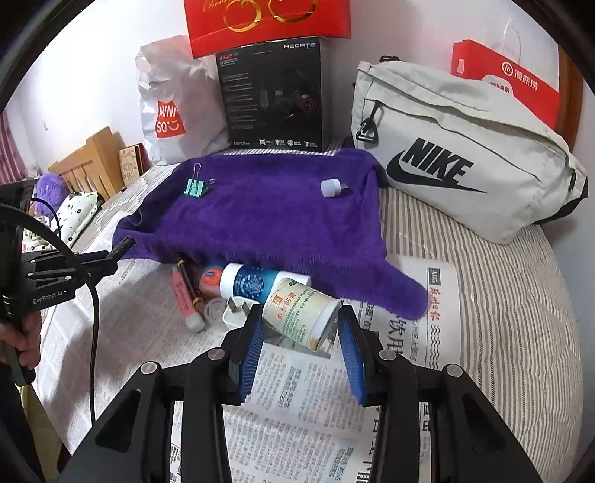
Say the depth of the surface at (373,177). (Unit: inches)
It's about 11.0 in away.

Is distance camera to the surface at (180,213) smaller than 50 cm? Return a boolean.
True

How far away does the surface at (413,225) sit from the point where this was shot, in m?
About 0.266 m.

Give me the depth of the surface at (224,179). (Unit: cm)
The camera is 35.8 cm from the surface at (224,179).

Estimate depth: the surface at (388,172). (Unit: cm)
30.2 cm or so.

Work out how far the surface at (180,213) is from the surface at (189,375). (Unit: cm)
30.0 cm

